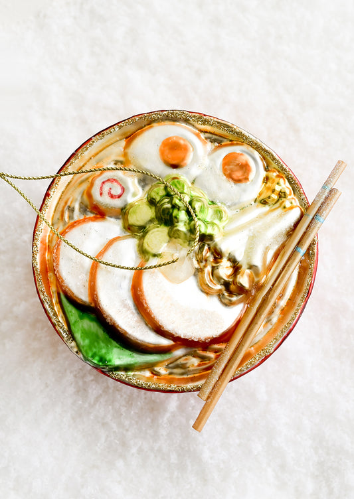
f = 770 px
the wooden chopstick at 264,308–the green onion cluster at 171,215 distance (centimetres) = 4.1
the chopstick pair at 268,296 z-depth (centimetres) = 24.0
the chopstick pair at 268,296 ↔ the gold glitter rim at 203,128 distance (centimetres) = 5.8
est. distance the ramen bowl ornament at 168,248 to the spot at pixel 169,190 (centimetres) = 1.8
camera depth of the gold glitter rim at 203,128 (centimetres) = 24.9
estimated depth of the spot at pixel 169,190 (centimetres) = 23.8
